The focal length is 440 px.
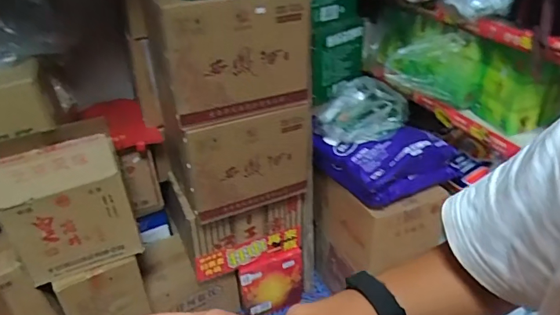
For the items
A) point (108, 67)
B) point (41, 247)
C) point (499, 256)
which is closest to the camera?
point (499, 256)

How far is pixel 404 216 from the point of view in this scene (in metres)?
1.414

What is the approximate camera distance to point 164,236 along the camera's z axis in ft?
5.822

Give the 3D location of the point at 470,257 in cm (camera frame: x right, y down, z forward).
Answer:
(15.8, 8.3, 36.9)

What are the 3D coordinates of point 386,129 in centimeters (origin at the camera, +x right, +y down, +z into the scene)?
(33.9, -8.9, 141.2)

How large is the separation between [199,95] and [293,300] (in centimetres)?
104.7

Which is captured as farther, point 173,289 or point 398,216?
point 173,289

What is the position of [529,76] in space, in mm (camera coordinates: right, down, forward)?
(627, -203, 1119)

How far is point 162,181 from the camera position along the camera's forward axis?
1.645 metres

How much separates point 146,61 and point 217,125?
36.5 centimetres

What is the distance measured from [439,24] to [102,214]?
1.149 metres

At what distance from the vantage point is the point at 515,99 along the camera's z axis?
1.216 meters

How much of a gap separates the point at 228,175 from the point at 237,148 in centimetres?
9.2

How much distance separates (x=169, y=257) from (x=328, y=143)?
0.772 metres

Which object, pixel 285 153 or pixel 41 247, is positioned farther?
pixel 285 153

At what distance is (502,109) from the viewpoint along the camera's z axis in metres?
1.240

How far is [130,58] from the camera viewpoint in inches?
58.00

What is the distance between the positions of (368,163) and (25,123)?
1046mm

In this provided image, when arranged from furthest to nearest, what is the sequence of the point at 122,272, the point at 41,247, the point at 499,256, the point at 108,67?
the point at 108,67, the point at 122,272, the point at 41,247, the point at 499,256

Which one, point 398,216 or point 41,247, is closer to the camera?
point 41,247

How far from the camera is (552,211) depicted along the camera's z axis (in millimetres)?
297

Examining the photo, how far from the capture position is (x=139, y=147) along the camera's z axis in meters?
1.446

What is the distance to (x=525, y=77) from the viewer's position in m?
1.122
